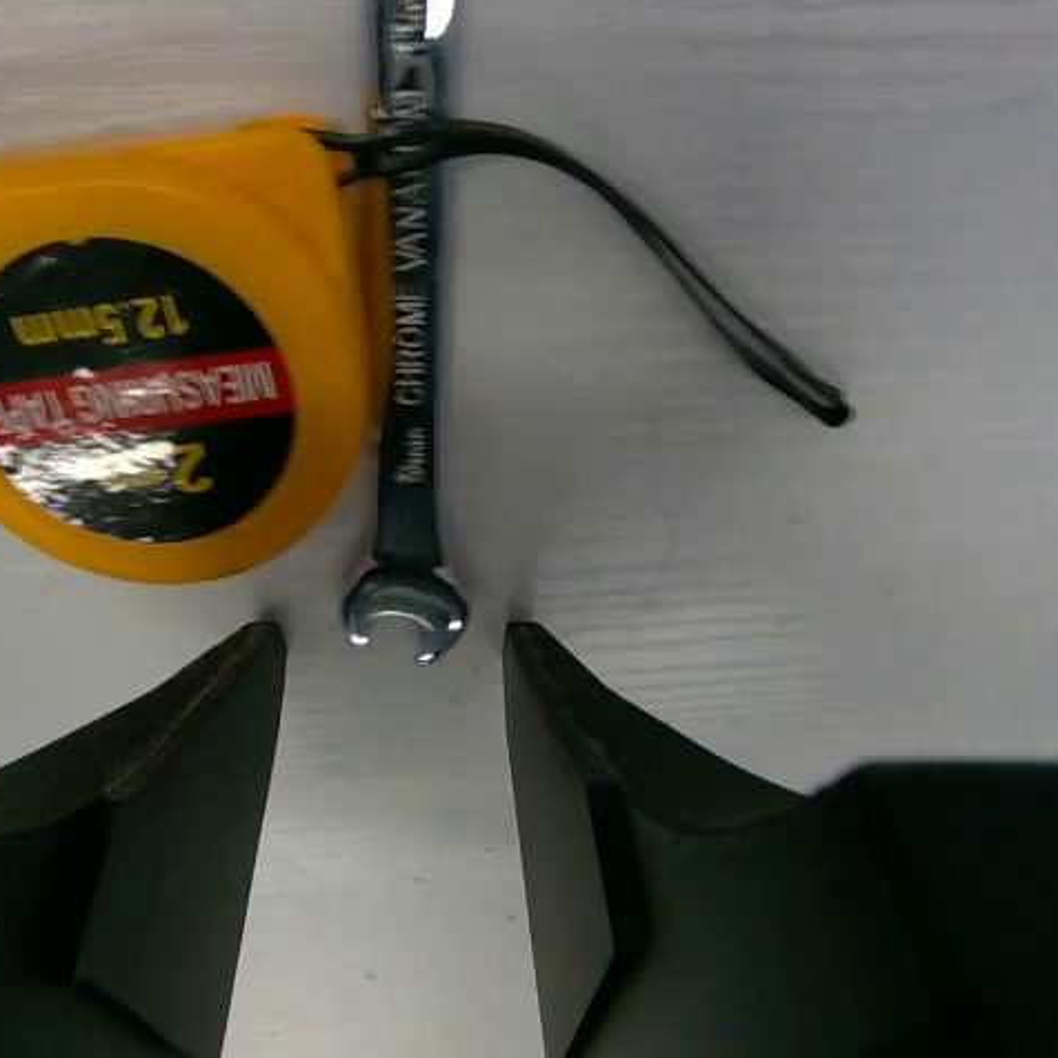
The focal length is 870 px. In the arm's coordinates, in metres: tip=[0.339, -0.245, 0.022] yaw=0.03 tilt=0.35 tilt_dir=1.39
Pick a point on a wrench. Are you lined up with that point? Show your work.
Wrench: pixel (403, 585)
Spot straight below the gripper: (390, 637)
Gap right in the image ≈ 0.002 m
Gap up in the image ≈ 0.014 m
Image right, in the arm's axes = (cos(yaw), sin(yaw)) = (cos(0.03), sin(0.03)) = (1.000, 0.030)
Image up, in the arm's axes = (-sin(yaw), cos(yaw)) = (-0.030, 1.000)
Move = gap right × image right + gap up × image up = 0.002 × (1.000, 0.030) + 0.014 × (-0.030, 1.000) = (0.002, 0.014) m
Goal = tip + move = (0.339, -0.245) + (0.002, 0.014) = (0.341, -0.231) m
Length of the move = √(0.002² + 0.014²) = 0.014 m
Lined up (within 0.02 m)? 0.014 < 0.02, so yes
